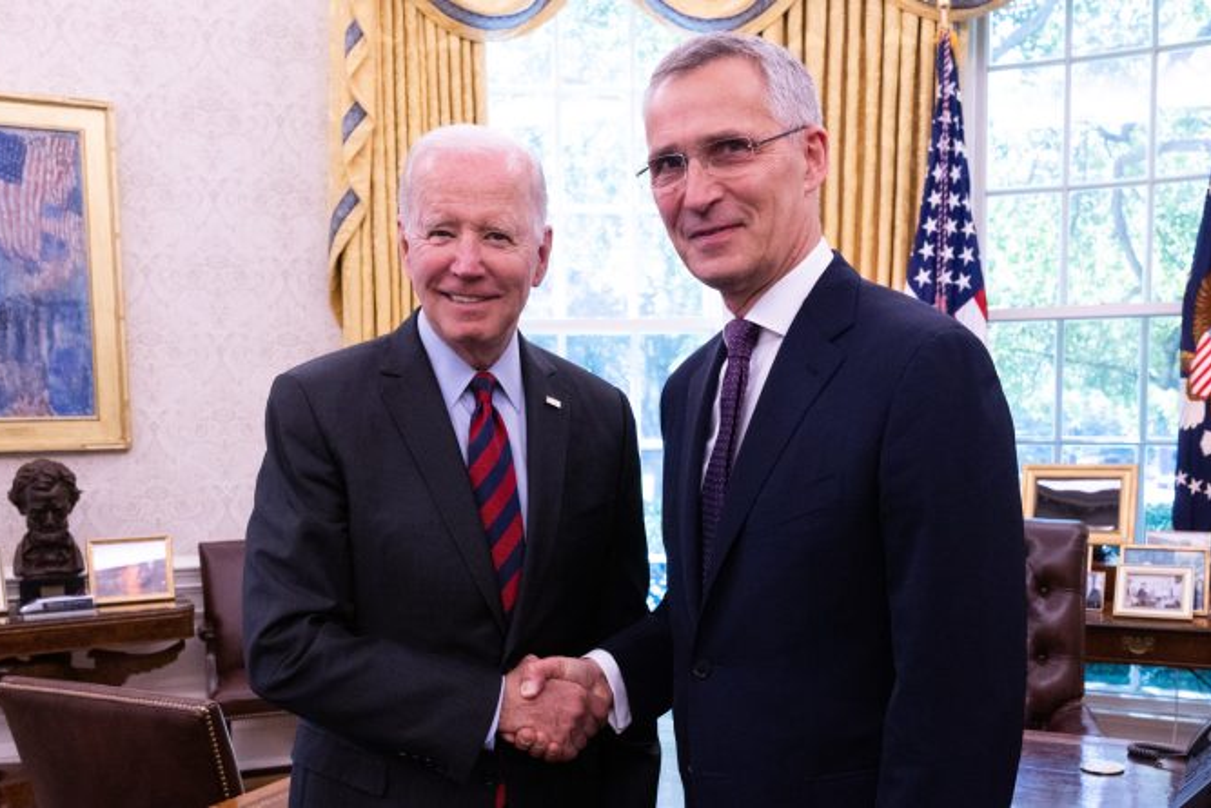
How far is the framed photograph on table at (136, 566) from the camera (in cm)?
426.2
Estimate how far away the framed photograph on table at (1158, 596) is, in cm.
389.1
